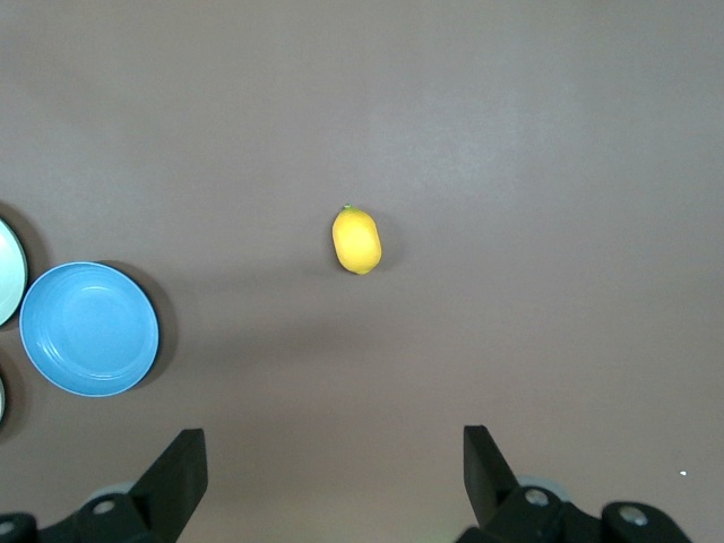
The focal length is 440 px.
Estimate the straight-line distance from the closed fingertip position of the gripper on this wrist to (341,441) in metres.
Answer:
0.53

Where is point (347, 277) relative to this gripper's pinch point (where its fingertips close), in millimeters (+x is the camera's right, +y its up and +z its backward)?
(-13, 54, -456)

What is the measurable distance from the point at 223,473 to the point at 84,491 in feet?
0.75

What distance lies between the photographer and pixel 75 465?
0.68 m

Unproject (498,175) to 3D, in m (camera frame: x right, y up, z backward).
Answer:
(0.181, 0.132, -0.591)

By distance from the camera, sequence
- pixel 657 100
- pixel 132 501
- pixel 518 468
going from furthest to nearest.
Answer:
pixel 518 468 → pixel 657 100 → pixel 132 501

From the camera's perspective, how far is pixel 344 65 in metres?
0.57

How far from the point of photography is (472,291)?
618 millimetres

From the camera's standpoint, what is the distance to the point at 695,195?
58.8 cm

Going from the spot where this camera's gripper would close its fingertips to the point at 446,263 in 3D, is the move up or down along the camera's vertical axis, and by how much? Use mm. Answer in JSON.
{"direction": "up", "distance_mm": 74}

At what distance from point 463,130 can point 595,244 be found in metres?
0.24

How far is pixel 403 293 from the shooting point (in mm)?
621

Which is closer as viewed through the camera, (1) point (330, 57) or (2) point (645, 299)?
(1) point (330, 57)

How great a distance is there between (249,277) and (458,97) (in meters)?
0.38

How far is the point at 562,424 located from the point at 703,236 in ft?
1.08

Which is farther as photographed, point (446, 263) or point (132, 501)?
point (446, 263)

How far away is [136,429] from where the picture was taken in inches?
26.25

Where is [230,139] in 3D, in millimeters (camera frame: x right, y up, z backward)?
(-183, 182, -593)

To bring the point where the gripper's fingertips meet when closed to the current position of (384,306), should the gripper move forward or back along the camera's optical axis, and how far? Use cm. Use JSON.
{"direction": "forward", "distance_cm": 46.1}

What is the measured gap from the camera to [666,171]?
58.4cm

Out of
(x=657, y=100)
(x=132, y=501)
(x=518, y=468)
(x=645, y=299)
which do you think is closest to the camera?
(x=132, y=501)

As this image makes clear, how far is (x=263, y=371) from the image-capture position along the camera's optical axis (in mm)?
646

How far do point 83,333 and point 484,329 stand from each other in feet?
1.91

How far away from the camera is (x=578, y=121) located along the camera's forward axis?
0.58 metres

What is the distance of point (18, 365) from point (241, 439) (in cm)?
35.4

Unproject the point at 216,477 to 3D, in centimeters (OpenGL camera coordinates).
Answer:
(-23.0, -31.9, -67.6)

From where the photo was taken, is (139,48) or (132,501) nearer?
(132,501)
